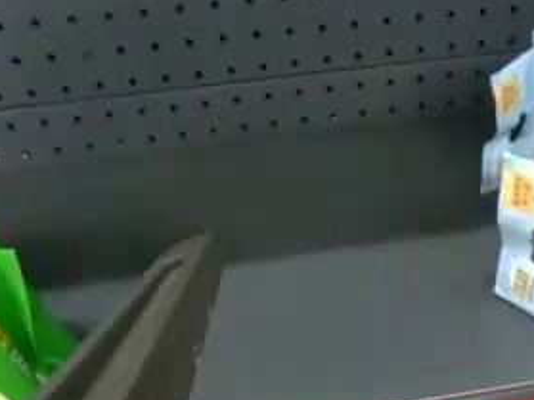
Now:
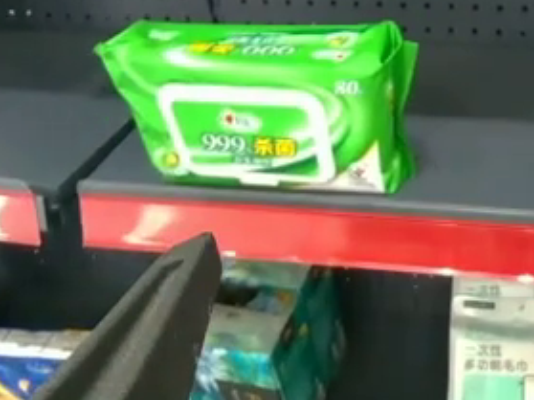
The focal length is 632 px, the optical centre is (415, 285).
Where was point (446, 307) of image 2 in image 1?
out of view
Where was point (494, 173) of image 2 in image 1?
[211, 364]
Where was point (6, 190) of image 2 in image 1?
out of view
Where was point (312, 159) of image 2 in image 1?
out of view
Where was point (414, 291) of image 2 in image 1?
out of view
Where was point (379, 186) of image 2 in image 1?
out of view
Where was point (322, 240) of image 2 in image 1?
out of view
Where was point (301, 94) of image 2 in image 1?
out of view
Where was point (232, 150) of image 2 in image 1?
out of view
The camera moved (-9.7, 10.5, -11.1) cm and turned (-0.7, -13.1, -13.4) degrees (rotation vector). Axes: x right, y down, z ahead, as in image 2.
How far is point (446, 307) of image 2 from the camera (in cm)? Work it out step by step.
Same point in image 1: out of view, so can't triangulate
Depth ≈ 88.2 cm
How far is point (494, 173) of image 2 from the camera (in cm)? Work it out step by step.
Same point in image 1: (211, 364)
Lens distortion: small
Without the rotation = (211, 364) rotated by (0.7, 13.1, 13.4) degrees = (350, 322)
Shift in y = 322 - 173 = 149 px
Pixels from centre = 322 - 285 = 37 px
Depth = (focal length × move down - pixels from centre × move ahead) / shift = (632 × 10.5 - 37 × (-11.1)) / 149 = (6636 - (-410.7)) / 149 = 7046.7 / 149 = 47.3 cm
